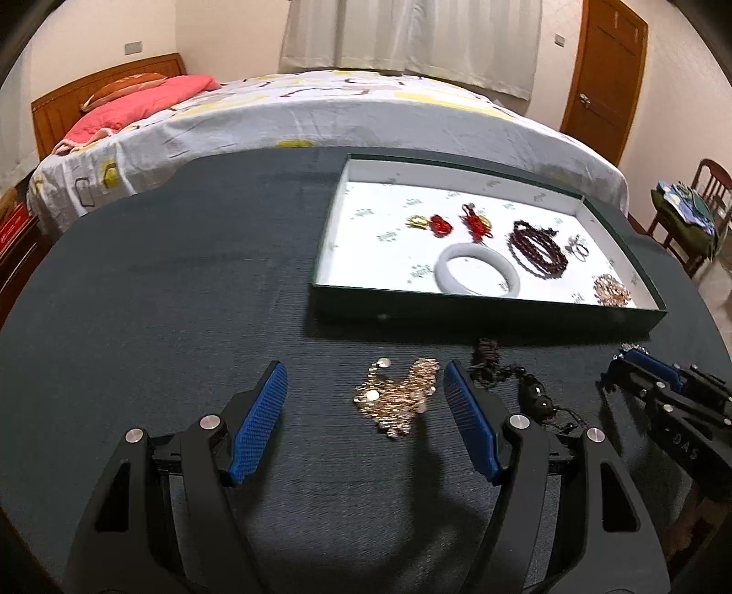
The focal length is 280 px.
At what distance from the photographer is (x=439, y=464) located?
0.120m

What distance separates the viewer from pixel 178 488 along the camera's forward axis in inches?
3.77

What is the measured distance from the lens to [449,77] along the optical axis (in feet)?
4.372

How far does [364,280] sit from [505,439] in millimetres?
148

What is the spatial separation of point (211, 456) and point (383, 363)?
113 mm

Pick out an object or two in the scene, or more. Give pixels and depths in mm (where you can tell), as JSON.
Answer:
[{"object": "wooden door", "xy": [604, 73]}, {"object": "chair", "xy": [671, 221]}, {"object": "bed", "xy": [320, 105], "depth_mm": 447}, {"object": "dark cloth table", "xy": [160, 274], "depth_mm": 197}]

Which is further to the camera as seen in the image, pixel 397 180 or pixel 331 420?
pixel 397 180

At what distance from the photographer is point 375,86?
0.674m

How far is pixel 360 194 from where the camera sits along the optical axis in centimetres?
28.9

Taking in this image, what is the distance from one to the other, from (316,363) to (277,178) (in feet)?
0.853

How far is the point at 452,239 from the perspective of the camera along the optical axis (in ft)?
0.798

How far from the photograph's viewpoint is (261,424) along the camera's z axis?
85 millimetres

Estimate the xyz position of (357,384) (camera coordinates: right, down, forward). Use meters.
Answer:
(-0.005, 0.049, 0.149)

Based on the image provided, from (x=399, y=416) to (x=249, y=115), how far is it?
58.9 cm

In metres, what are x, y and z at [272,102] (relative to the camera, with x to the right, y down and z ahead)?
(-0.189, -0.390, 0.452)

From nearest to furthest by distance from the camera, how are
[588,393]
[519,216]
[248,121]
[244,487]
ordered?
[244,487] < [588,393] < [519,216] < [248,121]

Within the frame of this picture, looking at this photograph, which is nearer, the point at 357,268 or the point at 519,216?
the point at 357,268

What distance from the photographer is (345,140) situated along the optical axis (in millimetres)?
476
